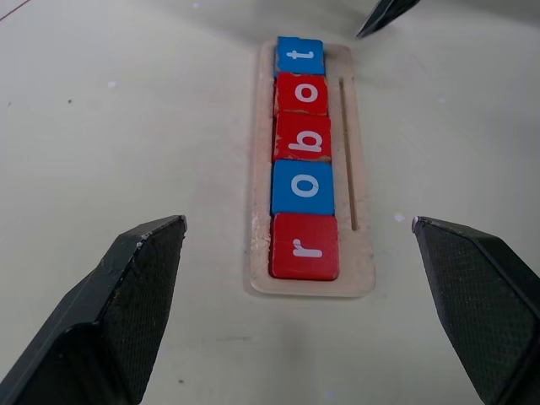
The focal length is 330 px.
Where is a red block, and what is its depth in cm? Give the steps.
Pixel: (305, 240)
Edge pixels: (273, 245), (337, 249)
Apparent size = √((337 - 273)² + (249 - 245)²) = 64 px
Actual size ≈ 3.0 cm
Distance = focal length · actual size / apparent size = 330 · 3.0 / 64 = 15.5 cm
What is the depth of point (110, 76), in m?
0.204
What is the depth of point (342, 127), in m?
0.193
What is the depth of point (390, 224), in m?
0.171
